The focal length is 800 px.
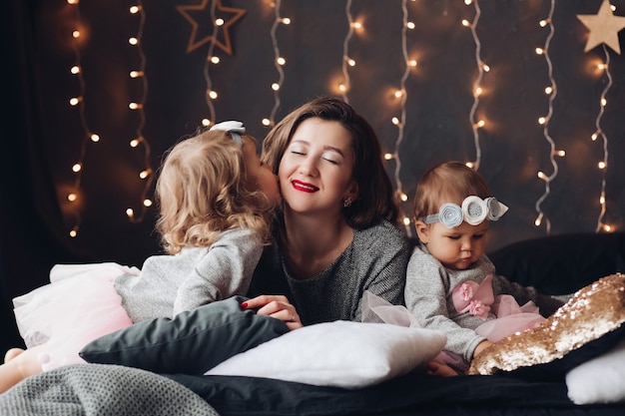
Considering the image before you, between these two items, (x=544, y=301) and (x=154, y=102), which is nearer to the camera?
(x=544, y=301)

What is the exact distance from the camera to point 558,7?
360 cm

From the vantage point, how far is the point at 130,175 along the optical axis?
358 cm

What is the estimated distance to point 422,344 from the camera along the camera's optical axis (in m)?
1.61

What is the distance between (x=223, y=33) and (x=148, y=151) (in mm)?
626

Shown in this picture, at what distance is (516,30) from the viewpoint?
3.62 metres

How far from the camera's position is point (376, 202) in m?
2.31

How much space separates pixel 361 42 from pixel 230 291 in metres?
2.02

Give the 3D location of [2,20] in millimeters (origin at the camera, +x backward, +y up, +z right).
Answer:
(-2930, 684, -1130)

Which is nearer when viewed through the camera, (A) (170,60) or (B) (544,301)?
(B) (544,301)

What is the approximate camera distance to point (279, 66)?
3.63 m

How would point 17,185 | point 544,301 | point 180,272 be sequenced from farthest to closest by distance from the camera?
1. point 17,185
2. point 544,301
3. point 180,272

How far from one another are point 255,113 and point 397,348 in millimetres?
2271

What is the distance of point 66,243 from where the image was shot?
10.5ft

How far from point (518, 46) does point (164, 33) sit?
1591mm

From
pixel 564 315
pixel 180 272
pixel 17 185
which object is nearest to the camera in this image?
pixel 564 315

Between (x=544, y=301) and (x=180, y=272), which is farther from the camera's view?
(x=544, y=301)

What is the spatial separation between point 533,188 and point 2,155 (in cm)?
227

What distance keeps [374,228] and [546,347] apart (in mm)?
787

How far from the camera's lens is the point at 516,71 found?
364 cm

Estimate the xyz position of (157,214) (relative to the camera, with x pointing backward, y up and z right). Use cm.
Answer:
(-351, -3, -68)

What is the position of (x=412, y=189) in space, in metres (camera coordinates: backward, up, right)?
(-3.69, 0.09, 0.46)

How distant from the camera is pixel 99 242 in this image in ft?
11.5
